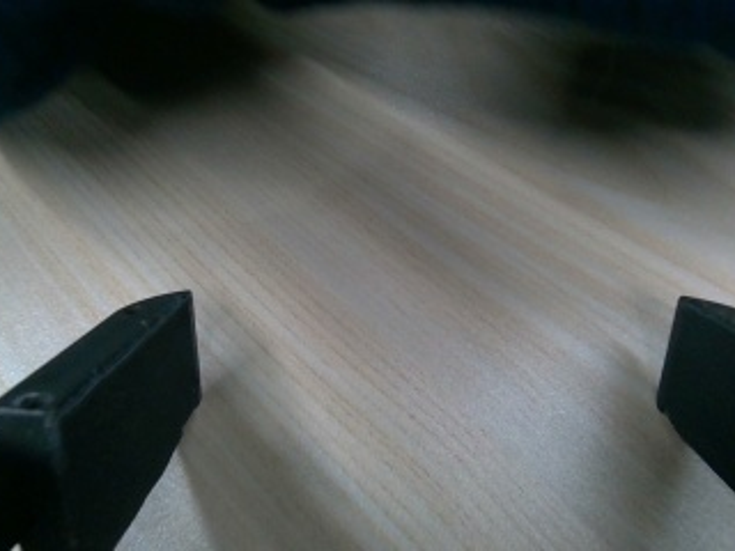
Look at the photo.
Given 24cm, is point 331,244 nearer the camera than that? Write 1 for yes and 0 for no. 1
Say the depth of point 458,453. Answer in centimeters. 9.5
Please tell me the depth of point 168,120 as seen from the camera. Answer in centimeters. 13.5
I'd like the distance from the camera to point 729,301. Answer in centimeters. 10.7
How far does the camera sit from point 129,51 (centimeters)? 14.8
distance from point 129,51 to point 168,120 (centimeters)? 3.2
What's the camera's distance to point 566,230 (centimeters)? 11.6
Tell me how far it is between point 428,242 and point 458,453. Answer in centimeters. 4.7
